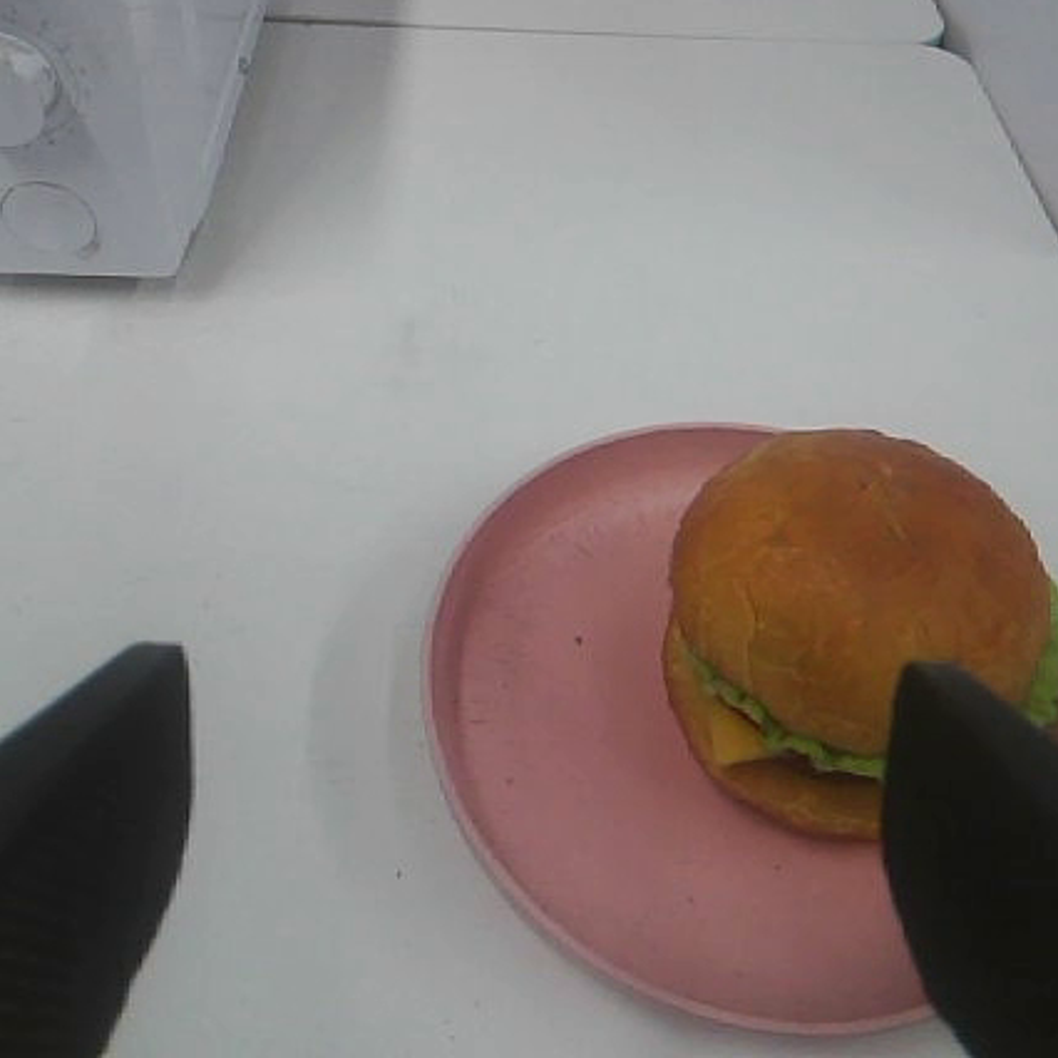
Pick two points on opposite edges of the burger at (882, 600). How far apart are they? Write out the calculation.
Real size: about 11.1 cm
Edge pixels: (683, 726), (1018, 516)
Size in the image = sqrt((1018 - 683)^2 + (726 - 516)^2) = 395 px
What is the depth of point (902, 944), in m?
0.339
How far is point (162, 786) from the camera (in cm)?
10.7
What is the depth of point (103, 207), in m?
0.491
